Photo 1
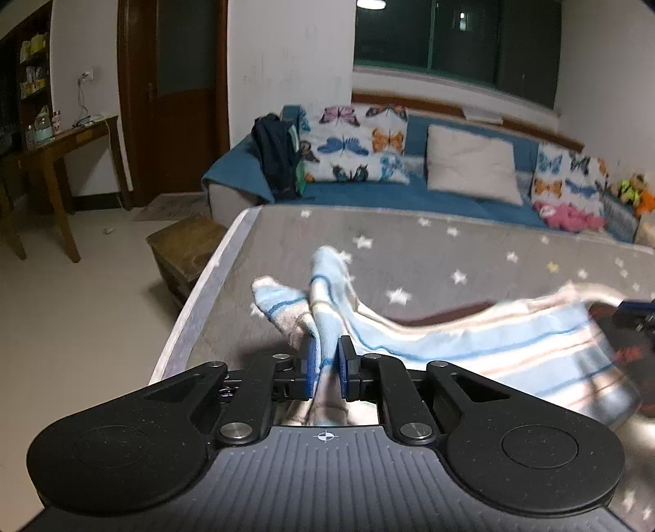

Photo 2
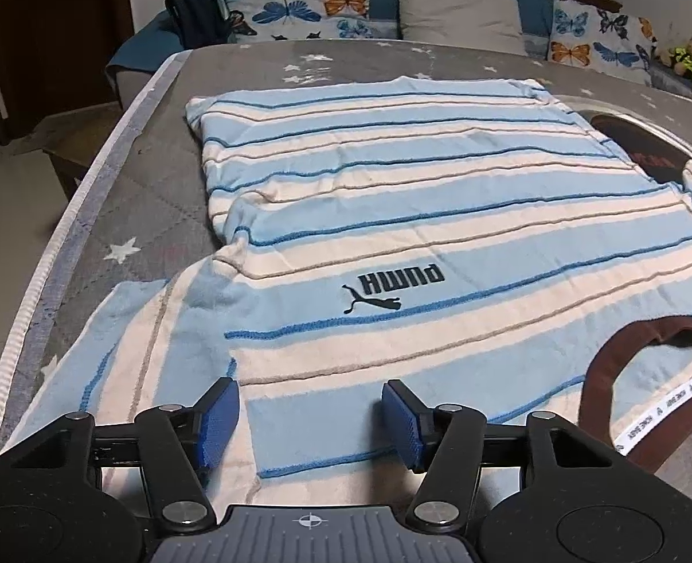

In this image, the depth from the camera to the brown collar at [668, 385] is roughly 0.18 meters.
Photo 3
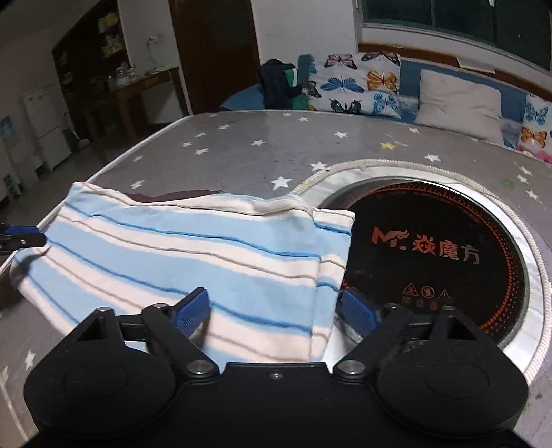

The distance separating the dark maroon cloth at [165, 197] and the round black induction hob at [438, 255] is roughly 0.31 meters.
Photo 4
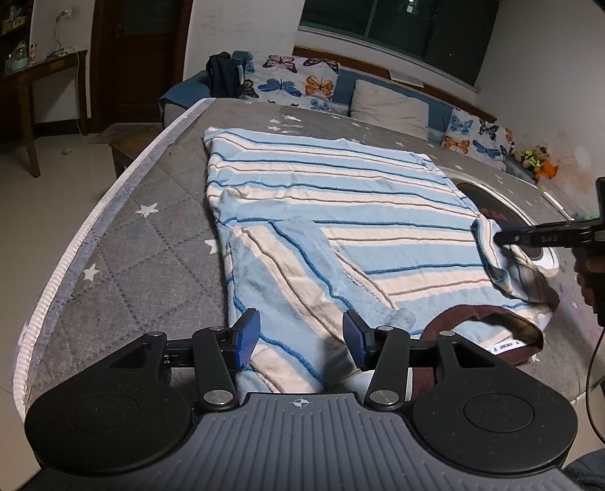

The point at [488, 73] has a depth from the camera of 2.12 meters.
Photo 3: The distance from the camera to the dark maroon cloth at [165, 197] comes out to 0.30 meters.
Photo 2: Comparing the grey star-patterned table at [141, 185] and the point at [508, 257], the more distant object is the grey star-patterned table at [141, 185].
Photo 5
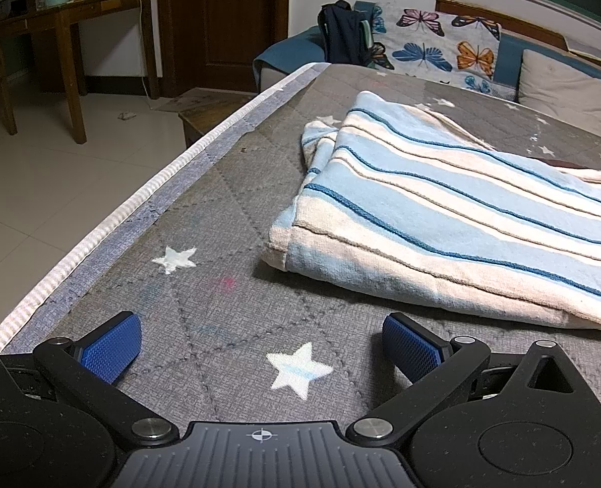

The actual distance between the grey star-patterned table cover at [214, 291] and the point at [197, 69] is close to 2.58 meters.
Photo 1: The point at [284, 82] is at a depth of 1.63 meters.
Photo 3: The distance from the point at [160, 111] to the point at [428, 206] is 3.03 meters.
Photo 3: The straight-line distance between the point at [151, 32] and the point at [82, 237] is 2.80 meters.
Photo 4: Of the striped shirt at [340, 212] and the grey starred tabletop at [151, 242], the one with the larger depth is the striped shirt.
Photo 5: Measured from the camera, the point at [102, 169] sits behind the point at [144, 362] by 1.39 meters.
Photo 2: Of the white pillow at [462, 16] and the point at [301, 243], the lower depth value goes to the point at [301, 243].
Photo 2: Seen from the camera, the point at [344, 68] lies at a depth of 0.47 meters.
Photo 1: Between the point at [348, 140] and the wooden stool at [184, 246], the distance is 1.04 meters.
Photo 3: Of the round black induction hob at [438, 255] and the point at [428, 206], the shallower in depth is the round black induction hob at [438, 255].
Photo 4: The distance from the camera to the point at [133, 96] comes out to 1.88 meters.
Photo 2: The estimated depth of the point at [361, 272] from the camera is 0.22 meters.
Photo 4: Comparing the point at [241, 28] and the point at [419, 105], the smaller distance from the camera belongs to the point at [241, 28].
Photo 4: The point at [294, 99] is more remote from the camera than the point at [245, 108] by 1.06 meters.
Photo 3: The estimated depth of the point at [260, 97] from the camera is 1.27 meters.
